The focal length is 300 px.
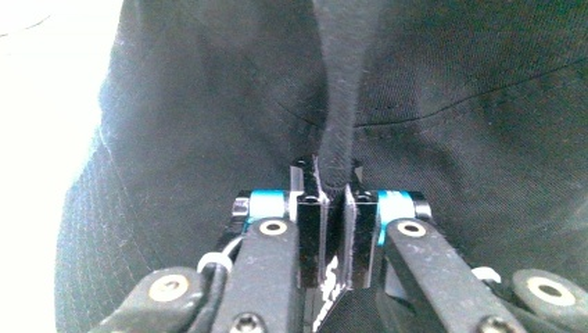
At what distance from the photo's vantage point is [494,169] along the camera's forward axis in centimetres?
14.1

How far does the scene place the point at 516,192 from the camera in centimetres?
14.0

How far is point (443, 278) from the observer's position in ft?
0.193

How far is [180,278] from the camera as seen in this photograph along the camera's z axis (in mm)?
61

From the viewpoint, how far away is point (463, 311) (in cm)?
5.1
